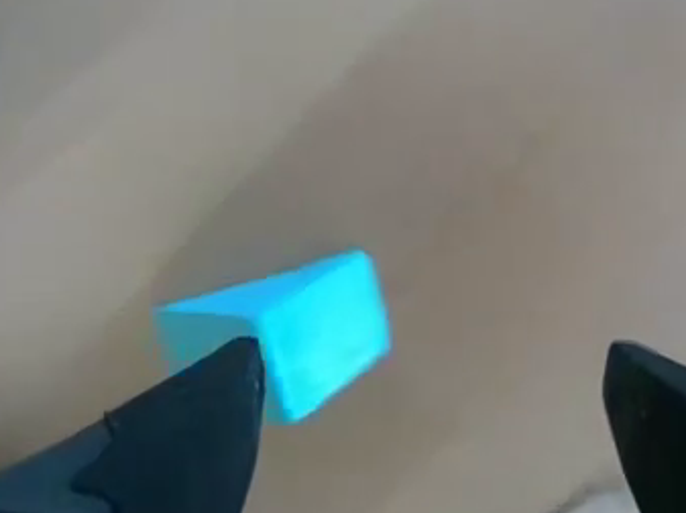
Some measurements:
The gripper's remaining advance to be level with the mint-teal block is 0.044 meters.
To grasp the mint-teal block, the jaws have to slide left.
